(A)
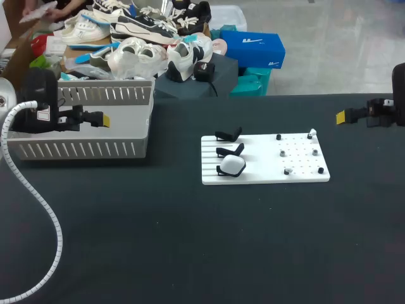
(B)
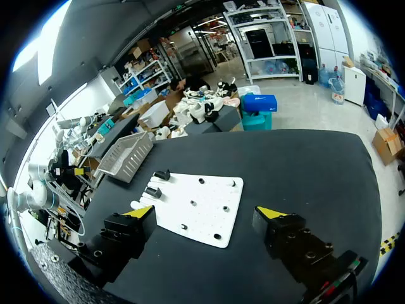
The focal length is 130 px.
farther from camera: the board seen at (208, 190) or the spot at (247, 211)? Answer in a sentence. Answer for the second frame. That's the board seen at (208, 190).
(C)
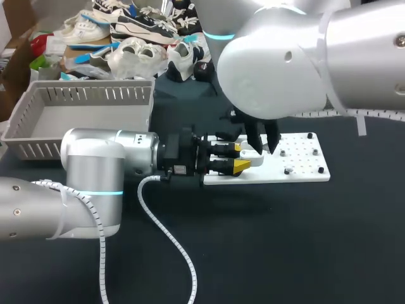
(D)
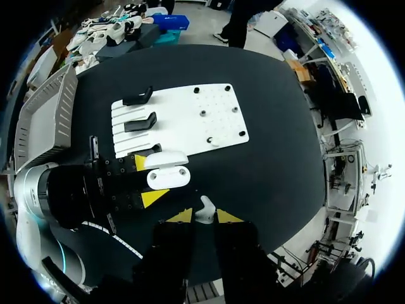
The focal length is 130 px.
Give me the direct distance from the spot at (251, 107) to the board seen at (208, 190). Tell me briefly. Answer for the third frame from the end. Around 112.1 cm.
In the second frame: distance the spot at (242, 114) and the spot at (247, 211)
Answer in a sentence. That's roughly 117.1 cm.
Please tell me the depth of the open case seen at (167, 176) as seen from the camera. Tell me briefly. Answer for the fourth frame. About 14.4 cm from the camera.
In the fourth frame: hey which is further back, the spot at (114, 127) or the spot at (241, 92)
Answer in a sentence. The spot at (241, 92) is deeper.
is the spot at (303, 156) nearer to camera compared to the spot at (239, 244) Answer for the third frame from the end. No.
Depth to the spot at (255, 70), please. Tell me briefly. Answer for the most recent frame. About 34.5 cm.
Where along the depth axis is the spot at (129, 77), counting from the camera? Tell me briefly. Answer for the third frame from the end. Depth: 335.7 cm.
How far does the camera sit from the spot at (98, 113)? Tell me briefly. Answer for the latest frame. About 22.9 cm.
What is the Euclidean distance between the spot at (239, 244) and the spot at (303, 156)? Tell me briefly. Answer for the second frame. Approximately 25.0 cm.
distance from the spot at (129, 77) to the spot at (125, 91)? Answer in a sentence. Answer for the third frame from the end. That's roughly 55.9 cm.
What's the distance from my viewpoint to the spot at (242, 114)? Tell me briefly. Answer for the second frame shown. 123.9 cm or so.
